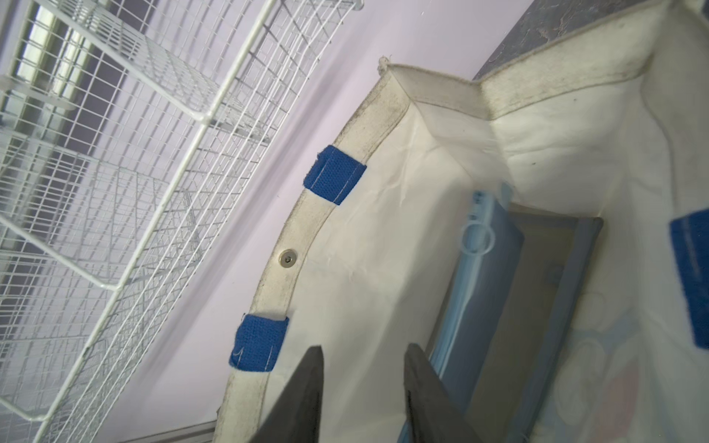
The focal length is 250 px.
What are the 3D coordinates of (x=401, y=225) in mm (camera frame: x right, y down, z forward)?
(46, 7, 249)

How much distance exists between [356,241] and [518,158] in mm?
140

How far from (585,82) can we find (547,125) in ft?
0.084

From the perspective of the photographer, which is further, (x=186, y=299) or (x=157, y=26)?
(x=186, y=299)

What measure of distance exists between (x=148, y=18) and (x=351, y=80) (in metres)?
0.198

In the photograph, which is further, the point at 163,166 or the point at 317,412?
the point at 163,166

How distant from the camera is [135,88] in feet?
0.744

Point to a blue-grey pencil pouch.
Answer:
(495, 291)

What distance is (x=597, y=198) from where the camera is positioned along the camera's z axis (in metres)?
0.188

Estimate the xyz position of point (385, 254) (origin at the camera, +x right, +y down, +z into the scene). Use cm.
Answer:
(3.1, 3.6, 26.1)

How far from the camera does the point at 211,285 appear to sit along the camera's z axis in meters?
0.378

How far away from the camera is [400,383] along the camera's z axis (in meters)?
0.307

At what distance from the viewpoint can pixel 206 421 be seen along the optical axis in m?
0.580

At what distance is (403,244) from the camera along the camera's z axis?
0.870 ft

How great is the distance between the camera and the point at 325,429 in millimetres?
232

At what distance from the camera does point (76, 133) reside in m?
0.207

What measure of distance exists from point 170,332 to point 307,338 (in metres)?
0.306

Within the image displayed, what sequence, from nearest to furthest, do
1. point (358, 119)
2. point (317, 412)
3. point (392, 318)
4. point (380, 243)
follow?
point (317, 412) → point (358, 119) → point (380, 243) → point (392, 318)
